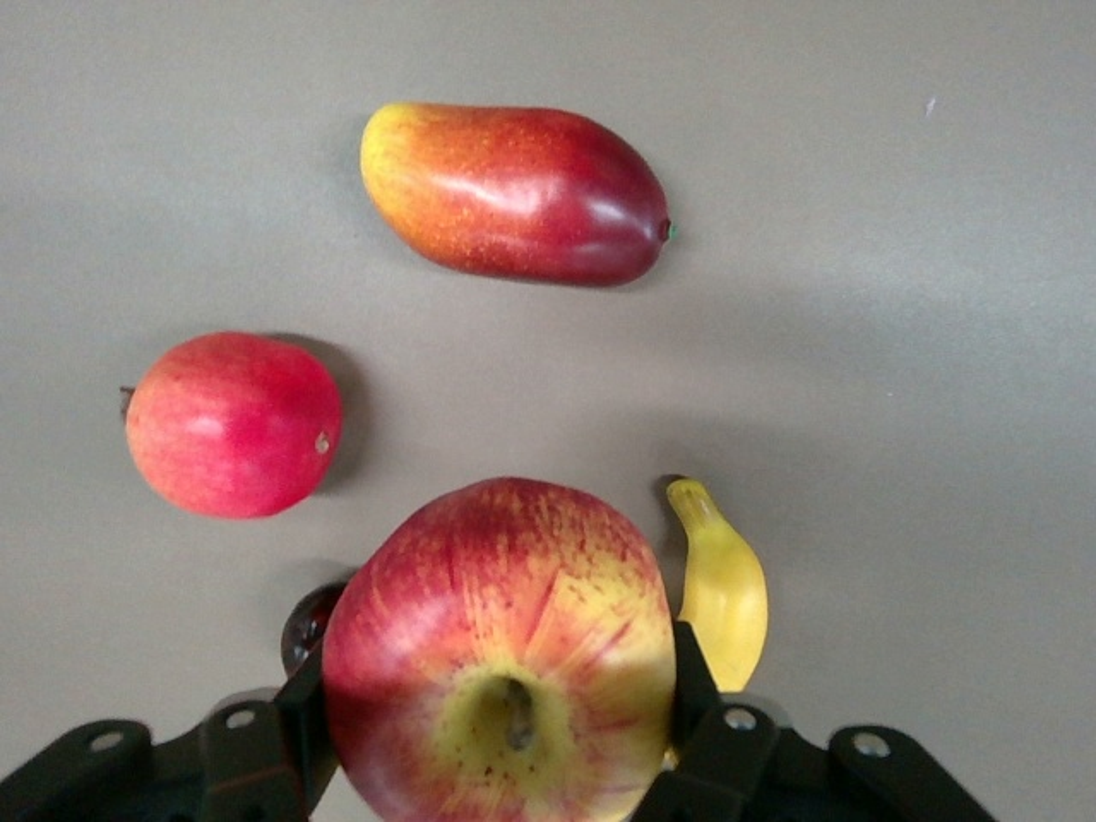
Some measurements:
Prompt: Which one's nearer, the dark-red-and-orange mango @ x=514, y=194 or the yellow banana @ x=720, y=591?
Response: dark-red-and-orange mango

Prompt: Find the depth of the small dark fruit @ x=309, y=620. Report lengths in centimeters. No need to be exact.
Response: 29

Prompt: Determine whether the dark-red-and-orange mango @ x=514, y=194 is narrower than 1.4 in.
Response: no

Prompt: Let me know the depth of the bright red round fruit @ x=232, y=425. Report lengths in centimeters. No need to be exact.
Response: 24

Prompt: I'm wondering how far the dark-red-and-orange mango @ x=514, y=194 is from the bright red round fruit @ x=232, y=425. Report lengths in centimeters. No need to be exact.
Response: 13

